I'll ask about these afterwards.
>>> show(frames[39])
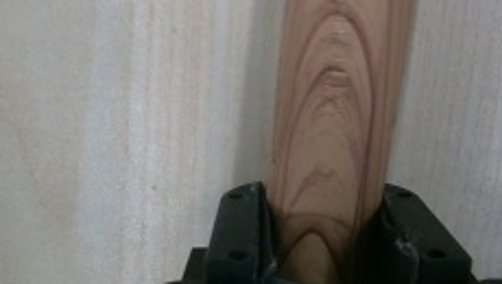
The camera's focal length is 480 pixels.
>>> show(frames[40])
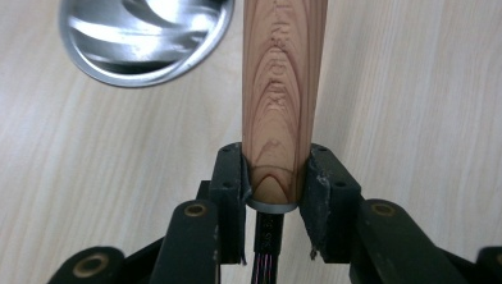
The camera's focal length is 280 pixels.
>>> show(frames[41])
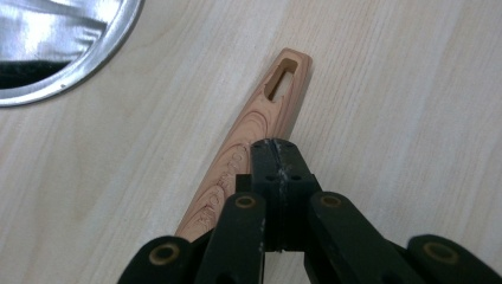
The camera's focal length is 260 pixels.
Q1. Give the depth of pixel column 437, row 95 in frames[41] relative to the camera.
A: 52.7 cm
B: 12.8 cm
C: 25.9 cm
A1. B

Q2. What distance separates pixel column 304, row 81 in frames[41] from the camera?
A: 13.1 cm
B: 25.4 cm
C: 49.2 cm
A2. A

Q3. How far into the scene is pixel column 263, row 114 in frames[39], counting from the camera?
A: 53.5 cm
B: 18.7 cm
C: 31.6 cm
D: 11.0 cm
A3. D

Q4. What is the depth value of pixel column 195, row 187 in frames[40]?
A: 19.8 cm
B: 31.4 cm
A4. A

